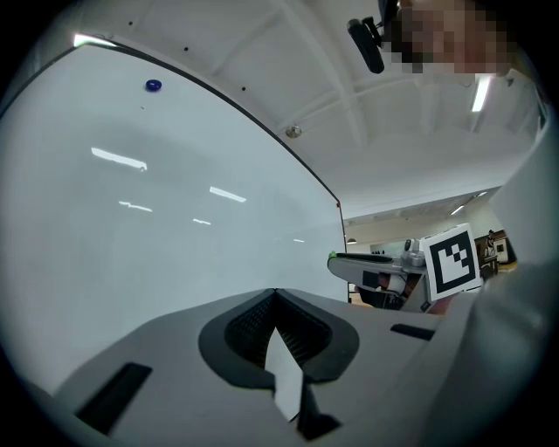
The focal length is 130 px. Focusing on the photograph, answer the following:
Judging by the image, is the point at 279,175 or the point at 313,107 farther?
the point at 313,107

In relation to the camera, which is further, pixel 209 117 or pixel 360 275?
pixel 209 117

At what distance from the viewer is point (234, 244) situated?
0.689ft

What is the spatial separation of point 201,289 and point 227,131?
0.30 m

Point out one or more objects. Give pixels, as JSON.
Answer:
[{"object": "blue magnet", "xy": [153, 85]}]

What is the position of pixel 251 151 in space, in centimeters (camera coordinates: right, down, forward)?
(-6.9, -17.9, 29.2)

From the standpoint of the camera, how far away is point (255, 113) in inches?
75.04

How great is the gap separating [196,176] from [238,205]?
3.46 inches

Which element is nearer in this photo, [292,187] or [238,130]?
[238,130]

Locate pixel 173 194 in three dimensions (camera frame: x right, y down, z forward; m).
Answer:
(-0.142, -0.041, 0.144)

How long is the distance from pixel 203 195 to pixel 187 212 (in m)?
0.04

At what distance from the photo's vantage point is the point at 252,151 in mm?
295

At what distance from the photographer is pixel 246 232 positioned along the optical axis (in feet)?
0.77

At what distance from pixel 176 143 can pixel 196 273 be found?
19.7 centimetres

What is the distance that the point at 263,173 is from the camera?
308 millimetres

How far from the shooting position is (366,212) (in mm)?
2320

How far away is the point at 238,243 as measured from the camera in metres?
0.22

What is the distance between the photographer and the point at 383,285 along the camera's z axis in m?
0.14
